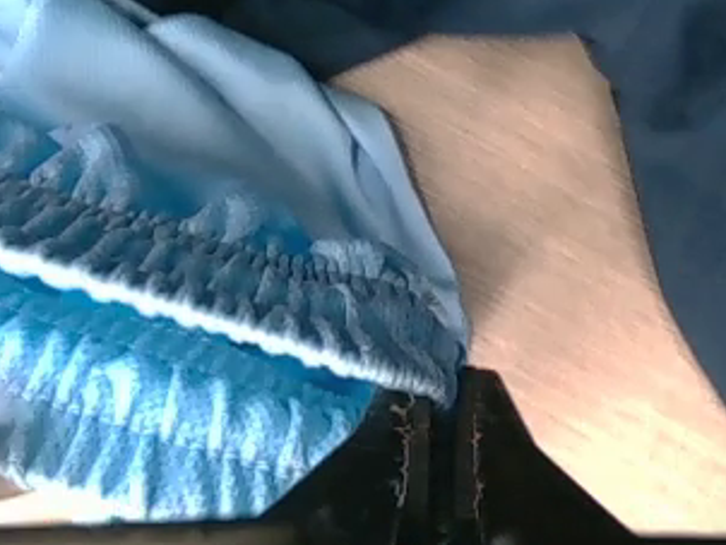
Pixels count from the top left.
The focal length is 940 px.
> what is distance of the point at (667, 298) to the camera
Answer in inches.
Estimated at 10.5 in.
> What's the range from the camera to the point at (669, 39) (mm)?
The point at (669, 39) sits about 154 mm away.
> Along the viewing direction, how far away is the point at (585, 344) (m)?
It's 0.289 m away.
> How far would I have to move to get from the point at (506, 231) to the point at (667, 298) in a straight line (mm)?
roughly 54 mm
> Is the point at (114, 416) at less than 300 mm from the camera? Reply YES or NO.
YES
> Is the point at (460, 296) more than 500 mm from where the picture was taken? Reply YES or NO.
NO
